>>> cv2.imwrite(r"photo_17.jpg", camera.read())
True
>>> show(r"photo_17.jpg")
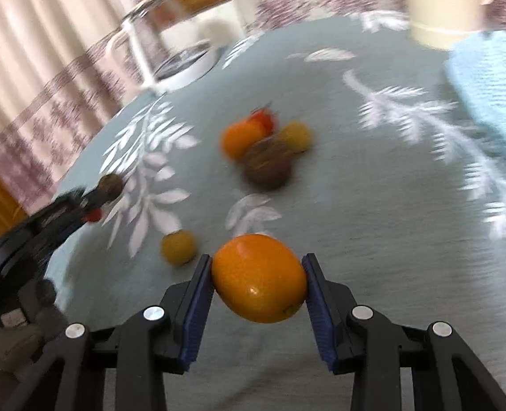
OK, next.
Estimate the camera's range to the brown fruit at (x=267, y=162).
Around 7.9 inches.
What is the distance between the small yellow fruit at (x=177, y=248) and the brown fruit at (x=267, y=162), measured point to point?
Around 3.6 inches, point to point.
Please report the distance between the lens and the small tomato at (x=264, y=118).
About 9.8 inches from the camera.
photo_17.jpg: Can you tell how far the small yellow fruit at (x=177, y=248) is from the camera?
About 7.4 inches from the camera.
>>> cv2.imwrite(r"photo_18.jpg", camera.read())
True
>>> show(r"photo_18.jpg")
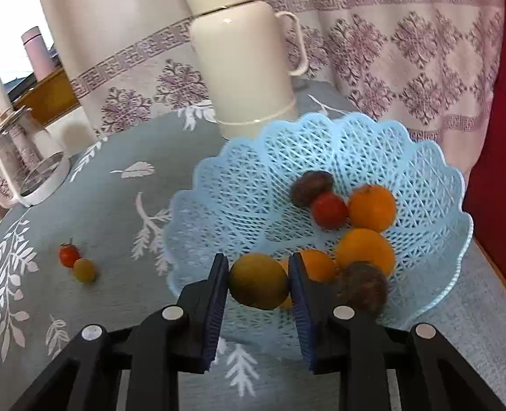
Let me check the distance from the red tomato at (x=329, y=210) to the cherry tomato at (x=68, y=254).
Approximately 11.3 inches.
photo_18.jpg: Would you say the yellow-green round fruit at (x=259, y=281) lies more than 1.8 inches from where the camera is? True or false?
true
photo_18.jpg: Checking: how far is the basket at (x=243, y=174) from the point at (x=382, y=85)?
~22.5 inches
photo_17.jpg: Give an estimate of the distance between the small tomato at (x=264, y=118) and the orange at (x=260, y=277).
7.3 inches or so.
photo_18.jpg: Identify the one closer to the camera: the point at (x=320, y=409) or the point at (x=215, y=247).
The closer one is the point at (x=320, y=409).
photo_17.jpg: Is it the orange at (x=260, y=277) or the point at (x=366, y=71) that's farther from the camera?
The more distant is the point at (x=366, y=71).
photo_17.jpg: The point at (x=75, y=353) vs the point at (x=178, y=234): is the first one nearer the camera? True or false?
true
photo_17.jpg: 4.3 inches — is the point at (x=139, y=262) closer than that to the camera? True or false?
false
